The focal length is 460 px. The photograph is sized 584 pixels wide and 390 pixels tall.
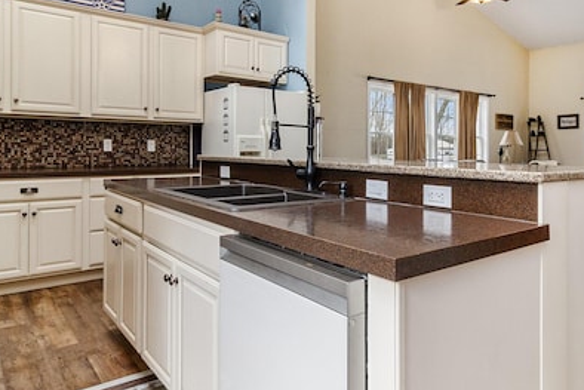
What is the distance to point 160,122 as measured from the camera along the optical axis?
14.5 feet

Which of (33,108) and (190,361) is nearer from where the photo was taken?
(190,361)

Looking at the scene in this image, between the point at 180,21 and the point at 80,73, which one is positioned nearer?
the point at 80,73

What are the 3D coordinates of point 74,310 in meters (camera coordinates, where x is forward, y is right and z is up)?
(3.27, -1.42, -0.75)

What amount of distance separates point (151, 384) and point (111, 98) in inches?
104

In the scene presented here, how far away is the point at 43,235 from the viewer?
3662 mm

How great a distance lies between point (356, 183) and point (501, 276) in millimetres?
843

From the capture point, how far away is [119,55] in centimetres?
404

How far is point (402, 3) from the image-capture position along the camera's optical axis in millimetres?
6299

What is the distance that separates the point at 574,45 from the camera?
26.0 feet

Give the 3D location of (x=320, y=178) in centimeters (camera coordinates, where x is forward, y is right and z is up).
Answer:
(207, 14, 8)

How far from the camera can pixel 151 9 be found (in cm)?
450

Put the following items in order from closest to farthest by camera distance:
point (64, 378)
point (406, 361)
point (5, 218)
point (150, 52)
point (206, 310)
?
point (406, 361), point (206, 310), point (64, 378), point (5, 218), point (150, 52)

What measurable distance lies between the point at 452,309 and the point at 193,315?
984 millimetres

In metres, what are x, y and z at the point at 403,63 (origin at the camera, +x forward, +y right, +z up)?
(6.46, 1.63, 1.92)

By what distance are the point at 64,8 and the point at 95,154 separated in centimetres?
126

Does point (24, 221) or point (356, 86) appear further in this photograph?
point (356, 86)

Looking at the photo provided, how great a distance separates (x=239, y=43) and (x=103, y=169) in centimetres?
165

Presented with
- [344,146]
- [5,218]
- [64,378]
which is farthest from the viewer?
[344,146]

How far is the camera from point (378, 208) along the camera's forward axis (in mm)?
1576

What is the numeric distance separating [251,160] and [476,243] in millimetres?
1796

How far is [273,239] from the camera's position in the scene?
47.8 inches

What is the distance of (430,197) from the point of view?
1.55m
